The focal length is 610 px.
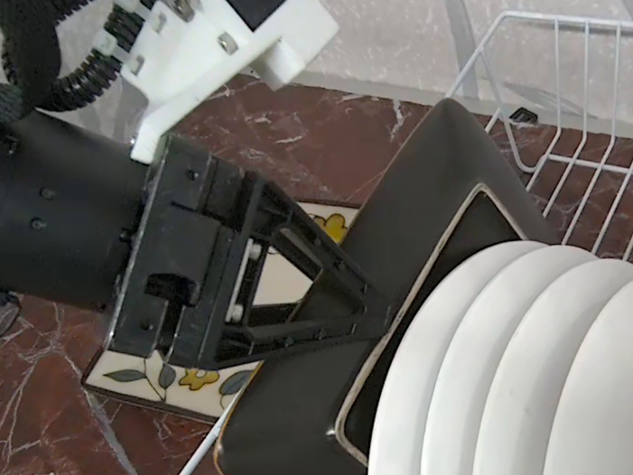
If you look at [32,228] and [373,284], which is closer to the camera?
[32,228]

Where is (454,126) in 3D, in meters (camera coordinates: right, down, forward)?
(0.069, -0.050, 0.301)

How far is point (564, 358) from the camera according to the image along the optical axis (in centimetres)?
22.9

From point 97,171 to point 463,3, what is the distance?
47.8 centimetres

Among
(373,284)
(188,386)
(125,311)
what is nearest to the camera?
(125,311)

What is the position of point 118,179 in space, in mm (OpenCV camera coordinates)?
(-61, -16, 227)

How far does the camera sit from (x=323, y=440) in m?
0.242

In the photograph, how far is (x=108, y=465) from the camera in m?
0.530

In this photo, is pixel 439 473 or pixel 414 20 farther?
pixel 414 20

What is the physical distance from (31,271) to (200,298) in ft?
0.167

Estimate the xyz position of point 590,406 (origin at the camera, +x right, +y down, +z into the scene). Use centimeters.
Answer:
(10.4, 6.0, 21.1)

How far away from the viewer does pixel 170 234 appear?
8.21 inches

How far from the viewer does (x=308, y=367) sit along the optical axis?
9.70 inches

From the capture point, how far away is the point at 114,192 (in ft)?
0.737

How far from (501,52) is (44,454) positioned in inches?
21.18

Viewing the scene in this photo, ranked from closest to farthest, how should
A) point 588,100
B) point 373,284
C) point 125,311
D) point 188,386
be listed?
point 125,311, point 373,284, point 188,386, point 588,100

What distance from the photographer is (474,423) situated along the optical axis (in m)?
0.231

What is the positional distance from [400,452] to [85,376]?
0.386 m

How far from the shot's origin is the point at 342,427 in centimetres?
24.5

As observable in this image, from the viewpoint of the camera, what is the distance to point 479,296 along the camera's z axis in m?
0.258

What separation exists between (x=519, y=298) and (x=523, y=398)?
4.6 centimetres

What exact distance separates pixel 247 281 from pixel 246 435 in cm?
5.4

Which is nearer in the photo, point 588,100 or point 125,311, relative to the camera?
point 125,311
